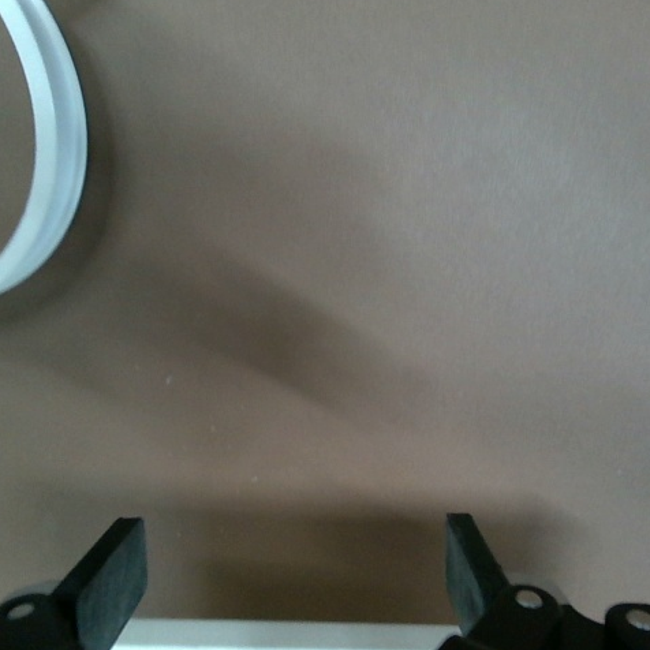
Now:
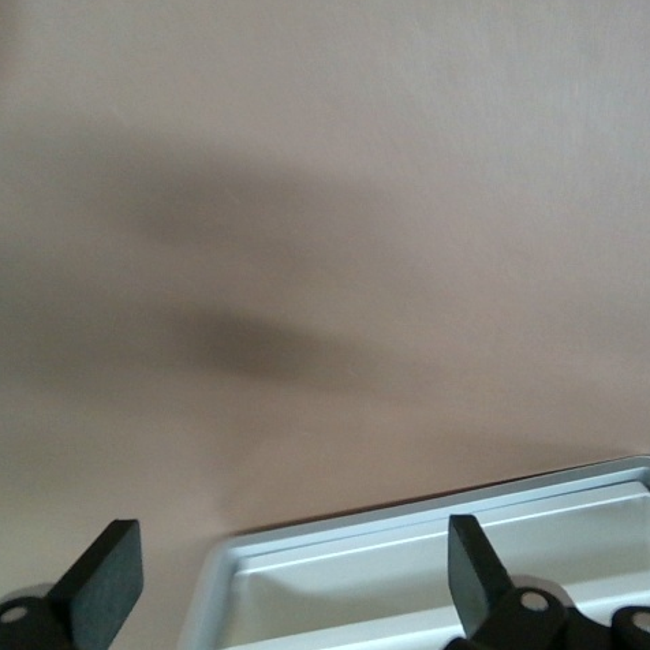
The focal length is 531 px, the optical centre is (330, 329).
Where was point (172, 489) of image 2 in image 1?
out of view
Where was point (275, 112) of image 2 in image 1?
[323, 428]
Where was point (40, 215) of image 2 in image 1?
[38, 435]
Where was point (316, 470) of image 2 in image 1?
out of view
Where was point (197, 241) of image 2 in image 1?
[199, 508]
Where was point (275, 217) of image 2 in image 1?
[287, 512]
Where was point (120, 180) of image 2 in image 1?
[140, 434]
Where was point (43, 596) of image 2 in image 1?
on the gripper
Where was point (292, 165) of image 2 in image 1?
[322, 476]
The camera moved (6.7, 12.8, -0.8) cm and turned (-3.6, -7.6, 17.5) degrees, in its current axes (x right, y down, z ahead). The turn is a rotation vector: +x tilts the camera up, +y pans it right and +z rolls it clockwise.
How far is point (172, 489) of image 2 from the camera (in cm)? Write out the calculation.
In image 1: out of view, so can't triangulate
Estimated depth ≈ 34.0 cm
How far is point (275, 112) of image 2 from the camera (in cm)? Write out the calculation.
In image 1: (323, 428)
Lens distortion: small
Corrected for the turn = (323, 428) rotated by (3.6, 7.6, -17.5) degrees = (418, 382)
Disparity in y = 382 - 112 = 270 px
Pixels from centre = 382 - 329 = 53 px
Depth = (focal length × move down - pixels from centre × move ahead) / disparity = (531 × 12.8 - 53 × (-0.8)) / 270 = (6796.8 - (-42.4)) / 270 = 6839.2 / 270 = 25.3 cm
